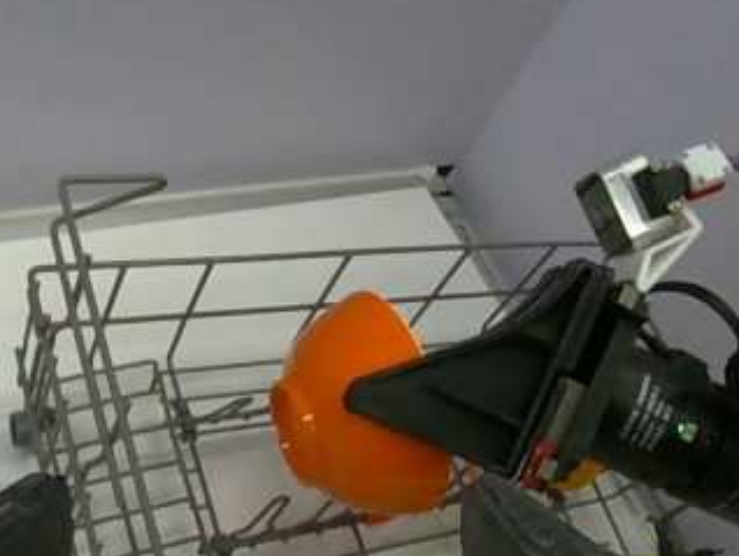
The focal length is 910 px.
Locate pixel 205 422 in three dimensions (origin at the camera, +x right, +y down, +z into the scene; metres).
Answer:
(-0.124, 0.109, 0.677)

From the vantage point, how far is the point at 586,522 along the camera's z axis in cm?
76.7

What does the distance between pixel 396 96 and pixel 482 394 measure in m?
0.551

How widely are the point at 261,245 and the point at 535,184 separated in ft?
0.989

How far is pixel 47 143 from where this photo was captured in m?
0.733

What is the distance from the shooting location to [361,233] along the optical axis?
0.924m

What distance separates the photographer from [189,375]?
71.2cm

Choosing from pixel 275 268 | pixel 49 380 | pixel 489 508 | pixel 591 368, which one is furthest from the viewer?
pixel 275 268

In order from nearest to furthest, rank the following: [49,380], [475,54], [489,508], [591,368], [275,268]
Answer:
[489,508] < [591,368] < [49,380] < [275,268] < [475,54]

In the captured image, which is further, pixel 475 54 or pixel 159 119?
pixel 475 54

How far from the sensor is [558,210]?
948 millimetres

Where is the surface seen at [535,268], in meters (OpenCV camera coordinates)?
(0.162, -0.007, 0.915)

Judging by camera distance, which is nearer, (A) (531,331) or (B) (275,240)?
(A) (531,331)

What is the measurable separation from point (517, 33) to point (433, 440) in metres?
0.609

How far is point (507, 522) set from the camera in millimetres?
117

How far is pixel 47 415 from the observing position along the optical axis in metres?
0.621

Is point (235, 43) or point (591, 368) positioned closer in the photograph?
point (591, 368)

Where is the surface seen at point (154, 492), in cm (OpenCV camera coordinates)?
(-15.4, 15.3, 63.2)

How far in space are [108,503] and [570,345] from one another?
14.47 inches

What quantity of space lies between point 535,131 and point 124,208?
423mm

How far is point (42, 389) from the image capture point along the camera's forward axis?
597mm

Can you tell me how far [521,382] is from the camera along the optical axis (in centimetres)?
40.5

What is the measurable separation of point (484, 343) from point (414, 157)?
62.7 cm
